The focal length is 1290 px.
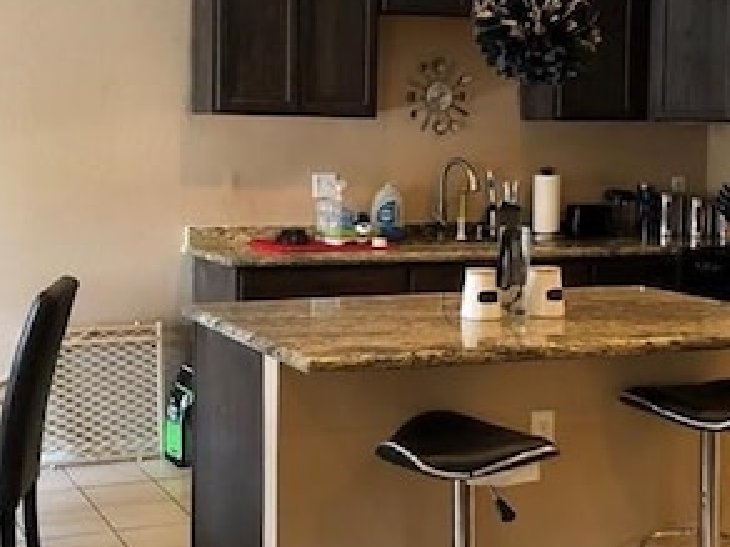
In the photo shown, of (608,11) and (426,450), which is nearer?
(426,450)

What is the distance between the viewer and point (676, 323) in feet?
11.5

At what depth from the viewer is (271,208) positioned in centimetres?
576

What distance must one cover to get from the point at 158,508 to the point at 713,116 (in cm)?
298

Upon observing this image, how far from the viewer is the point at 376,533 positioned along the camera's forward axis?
11.1 feet

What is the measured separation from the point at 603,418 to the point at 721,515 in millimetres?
489

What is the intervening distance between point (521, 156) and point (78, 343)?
228 centimetres

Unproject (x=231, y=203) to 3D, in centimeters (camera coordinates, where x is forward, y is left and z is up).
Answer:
(568, 59, 31)

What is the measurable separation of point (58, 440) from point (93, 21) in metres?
1.77

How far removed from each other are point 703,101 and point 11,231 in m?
3.11

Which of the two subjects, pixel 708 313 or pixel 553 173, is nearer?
pixel 708 313

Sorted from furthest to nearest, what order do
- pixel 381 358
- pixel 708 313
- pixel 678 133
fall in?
pixel 678 133, pixel 708 313, pixel 381 358

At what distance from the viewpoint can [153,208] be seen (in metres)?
5.53

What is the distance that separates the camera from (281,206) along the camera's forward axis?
5.78 metres

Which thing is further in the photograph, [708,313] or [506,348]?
[708,313]

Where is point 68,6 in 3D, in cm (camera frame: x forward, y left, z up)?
(528, 123, 111)

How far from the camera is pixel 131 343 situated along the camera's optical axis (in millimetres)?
5521

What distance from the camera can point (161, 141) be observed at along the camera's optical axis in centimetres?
551

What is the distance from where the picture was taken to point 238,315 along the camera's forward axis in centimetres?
348

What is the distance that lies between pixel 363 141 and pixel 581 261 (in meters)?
1.12

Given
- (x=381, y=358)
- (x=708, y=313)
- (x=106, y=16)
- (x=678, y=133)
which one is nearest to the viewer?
(x=381, y=358)

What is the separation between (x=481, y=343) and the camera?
10.2 ft

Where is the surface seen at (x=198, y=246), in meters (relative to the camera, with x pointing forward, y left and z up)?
(5.51, 0.71, 0.12)
